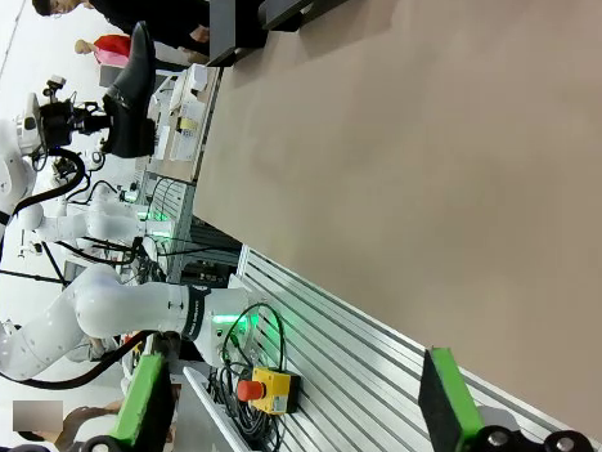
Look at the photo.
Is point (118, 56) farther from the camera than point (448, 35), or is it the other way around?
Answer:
Point (118, 56).
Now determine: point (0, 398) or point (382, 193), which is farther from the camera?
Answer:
Point (0, 398).
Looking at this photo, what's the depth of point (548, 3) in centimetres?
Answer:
About 30.2 cm.
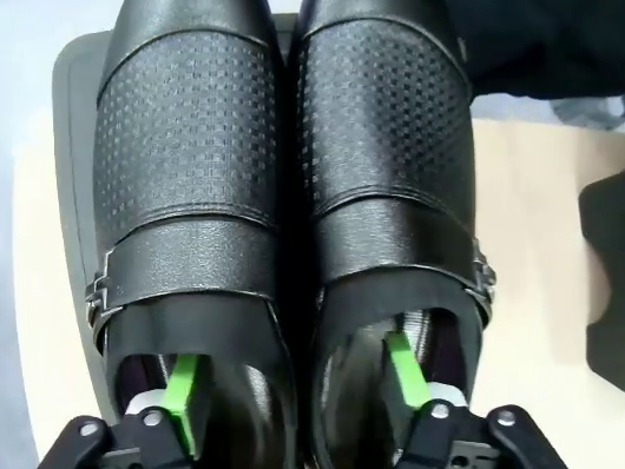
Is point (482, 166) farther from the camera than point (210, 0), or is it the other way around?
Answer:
Point (482, 166).
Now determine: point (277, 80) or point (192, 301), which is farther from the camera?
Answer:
Point (277, 80).
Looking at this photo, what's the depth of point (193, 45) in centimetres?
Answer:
About 13.6 cm.
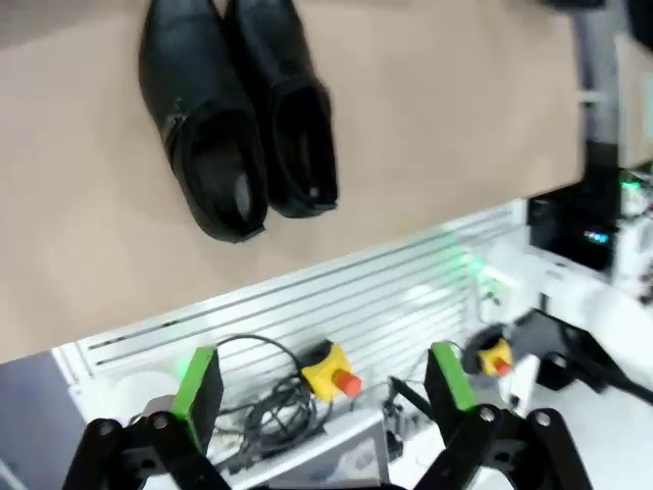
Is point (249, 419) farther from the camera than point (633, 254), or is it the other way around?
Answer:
Point (633, 254).
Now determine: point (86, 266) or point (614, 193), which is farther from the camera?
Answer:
Point (614, 193).
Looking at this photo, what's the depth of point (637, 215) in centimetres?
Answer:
About 136.0 cm.
